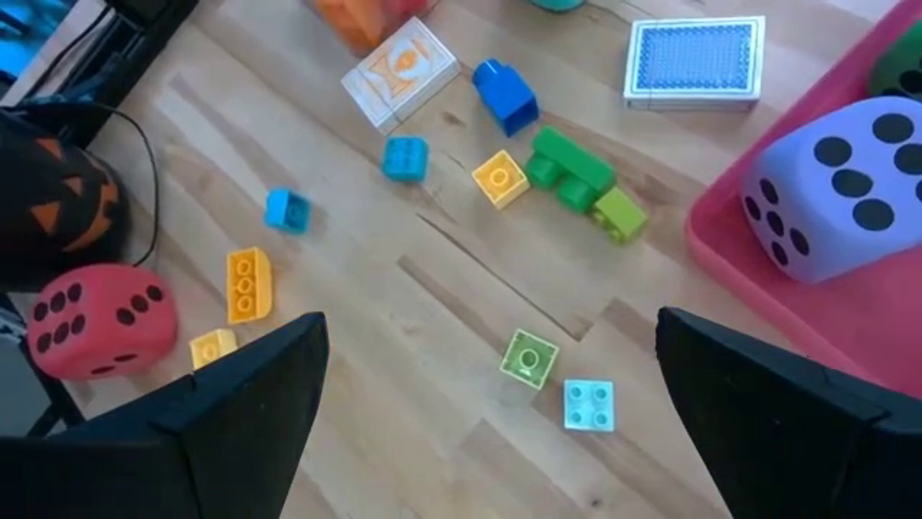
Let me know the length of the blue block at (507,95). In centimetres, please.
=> 6 centimetres
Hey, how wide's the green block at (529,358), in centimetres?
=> 3 centimetres
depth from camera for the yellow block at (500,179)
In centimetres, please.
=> 37 centimetres
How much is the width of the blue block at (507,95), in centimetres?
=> 3 centimetres
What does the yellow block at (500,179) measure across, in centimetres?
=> 3 centimetres
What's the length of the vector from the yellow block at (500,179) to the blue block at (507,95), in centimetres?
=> 6 centimetres
